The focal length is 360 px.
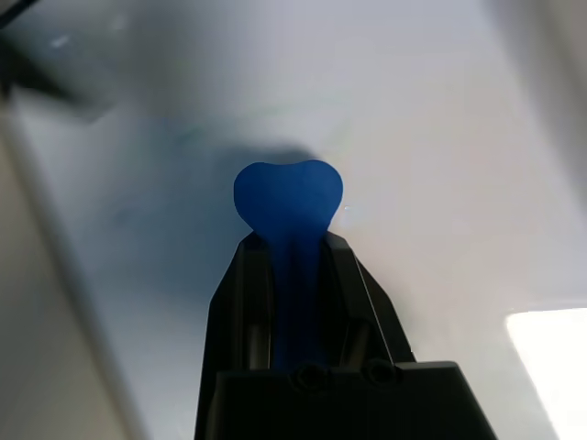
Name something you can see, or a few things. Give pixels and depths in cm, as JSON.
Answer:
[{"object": "eraser", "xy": [289, 197], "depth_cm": 12.5}]

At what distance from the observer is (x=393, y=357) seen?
0.264 ft

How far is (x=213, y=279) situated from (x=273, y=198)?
65 millimetres

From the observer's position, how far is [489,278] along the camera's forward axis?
0.15 meters

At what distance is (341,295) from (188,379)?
12.2 cm

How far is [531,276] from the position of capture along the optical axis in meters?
0.15

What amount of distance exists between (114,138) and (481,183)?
16.1 cm

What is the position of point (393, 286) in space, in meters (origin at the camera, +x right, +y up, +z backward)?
(0.045, -0.029, -0.154)

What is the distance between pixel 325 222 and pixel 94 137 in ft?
0.39

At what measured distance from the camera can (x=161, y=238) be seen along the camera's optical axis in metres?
0.17

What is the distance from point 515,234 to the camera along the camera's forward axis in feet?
0.48

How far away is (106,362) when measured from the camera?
0.19 meters

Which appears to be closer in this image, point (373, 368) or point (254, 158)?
point (373, 368)

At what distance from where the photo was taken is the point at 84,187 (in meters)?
0.17

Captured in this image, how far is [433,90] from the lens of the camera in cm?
14.0

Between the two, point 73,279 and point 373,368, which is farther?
point 73,279

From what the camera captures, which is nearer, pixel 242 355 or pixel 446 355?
pixel 242 355

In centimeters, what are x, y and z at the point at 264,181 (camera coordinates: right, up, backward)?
(-0.8, 1.3, -12.4)
